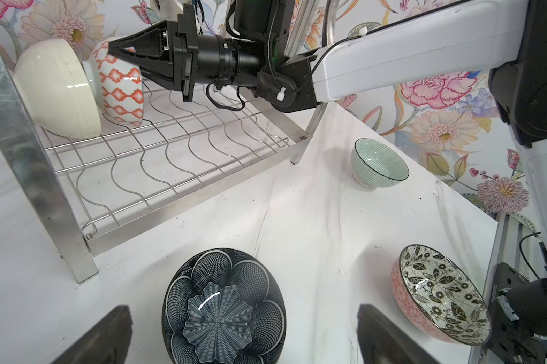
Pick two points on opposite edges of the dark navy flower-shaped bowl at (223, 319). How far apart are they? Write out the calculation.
Real size ≈ 11.3 cm
Edges: (162, 321), (285, 321)
Apparent size = 285 - 162 = 123 px
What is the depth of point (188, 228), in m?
0.325
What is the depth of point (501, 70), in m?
0.222
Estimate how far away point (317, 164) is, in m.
0.496
